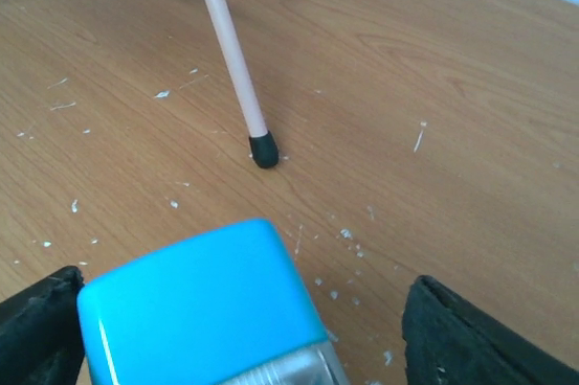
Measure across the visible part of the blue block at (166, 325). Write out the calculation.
Actual span ~ 3.9 cm
Endpoints: (88, 358), (297, 273)
Apparent span = sqrt((297 - 88)**2 + (358 - 273)**2) = 226 px
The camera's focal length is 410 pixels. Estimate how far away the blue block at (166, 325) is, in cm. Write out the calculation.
Depth = focal length * actual span / apparent span = 410 * 3.9 / 226 = 7.1 cm
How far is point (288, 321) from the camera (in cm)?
7.1
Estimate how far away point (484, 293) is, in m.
0.261
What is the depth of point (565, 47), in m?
0.392
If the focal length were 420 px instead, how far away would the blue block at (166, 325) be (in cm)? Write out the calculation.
Depth = focal length * actual span / apparent span = 420 * 3.9 / 226 = 7.2 cm
